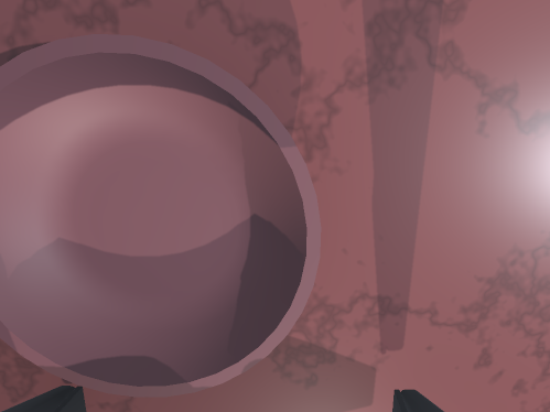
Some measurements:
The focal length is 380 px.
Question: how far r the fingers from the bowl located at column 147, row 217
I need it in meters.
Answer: 0.056 m

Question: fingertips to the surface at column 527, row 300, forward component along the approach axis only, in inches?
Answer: 0.4 in

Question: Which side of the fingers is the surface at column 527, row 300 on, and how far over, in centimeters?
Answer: right: 8.0 cm

